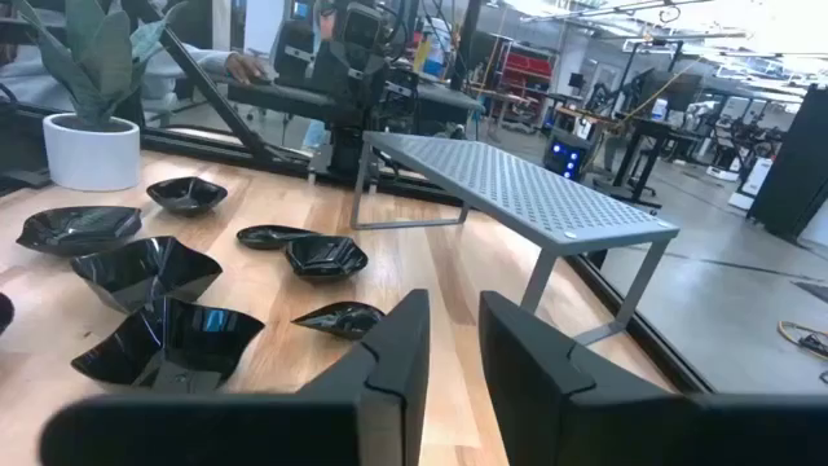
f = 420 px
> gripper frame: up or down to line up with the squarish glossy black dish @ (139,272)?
Down.
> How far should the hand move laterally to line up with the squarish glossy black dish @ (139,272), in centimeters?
24.9 centimeters left.
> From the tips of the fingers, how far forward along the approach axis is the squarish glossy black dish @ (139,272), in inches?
9.0 inches.
